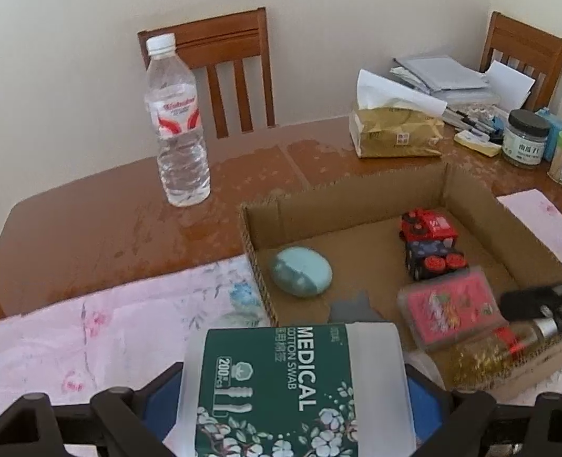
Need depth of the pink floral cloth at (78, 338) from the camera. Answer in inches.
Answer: 13.5in
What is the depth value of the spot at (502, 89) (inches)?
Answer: 47.2in
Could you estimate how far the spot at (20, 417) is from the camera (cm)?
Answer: 7.2cm
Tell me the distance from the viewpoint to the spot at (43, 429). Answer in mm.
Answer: 67mm
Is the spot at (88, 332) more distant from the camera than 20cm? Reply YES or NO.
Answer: YES
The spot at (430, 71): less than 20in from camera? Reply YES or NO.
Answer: NO
